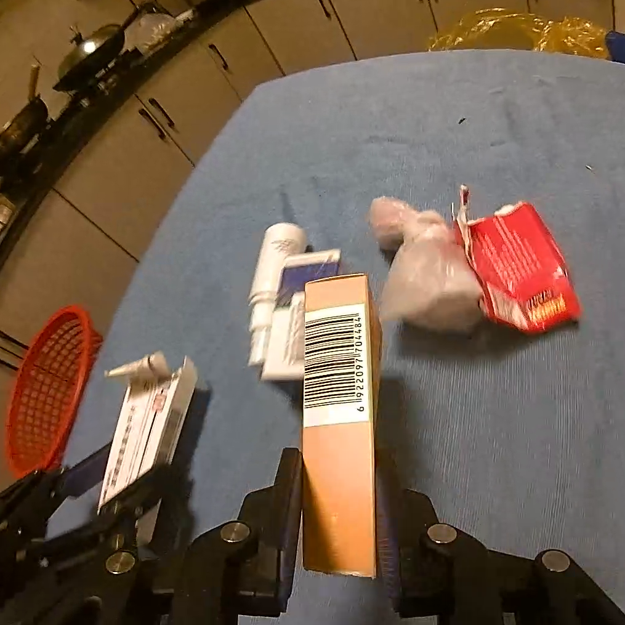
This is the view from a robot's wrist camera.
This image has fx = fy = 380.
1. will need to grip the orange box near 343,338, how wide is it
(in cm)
2.3 cm
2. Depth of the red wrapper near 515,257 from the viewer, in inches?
7.4 in
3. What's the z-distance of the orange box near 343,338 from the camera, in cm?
12.8 cm
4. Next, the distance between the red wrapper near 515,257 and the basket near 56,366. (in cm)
53.0 cm
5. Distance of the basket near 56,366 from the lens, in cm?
41.6 cm
